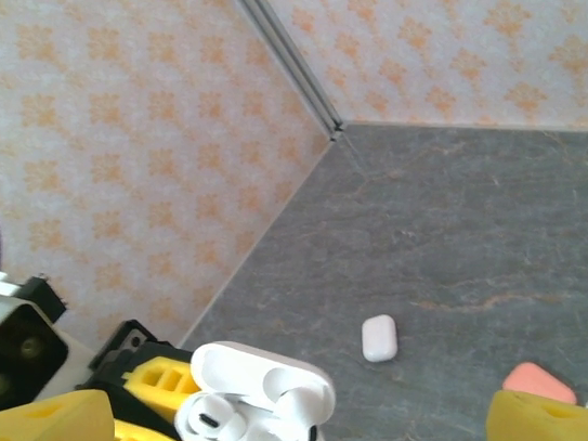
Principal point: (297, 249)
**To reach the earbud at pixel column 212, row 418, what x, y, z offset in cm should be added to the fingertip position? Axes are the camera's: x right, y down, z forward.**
[-3.2, 2.7, 6.3]

